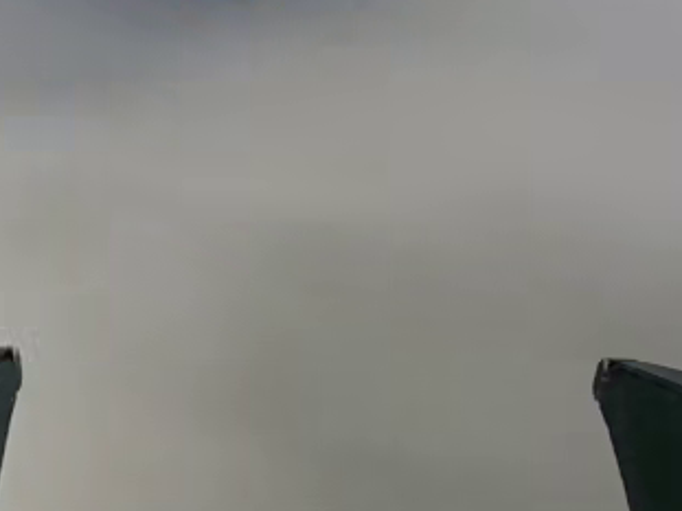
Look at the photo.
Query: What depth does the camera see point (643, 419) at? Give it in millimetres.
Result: 94
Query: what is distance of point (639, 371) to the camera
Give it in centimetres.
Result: 10
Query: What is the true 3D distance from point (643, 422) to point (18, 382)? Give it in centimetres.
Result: 7
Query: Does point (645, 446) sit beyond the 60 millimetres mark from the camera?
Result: Yes
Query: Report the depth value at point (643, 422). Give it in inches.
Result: 4
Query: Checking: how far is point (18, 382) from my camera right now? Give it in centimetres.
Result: 10
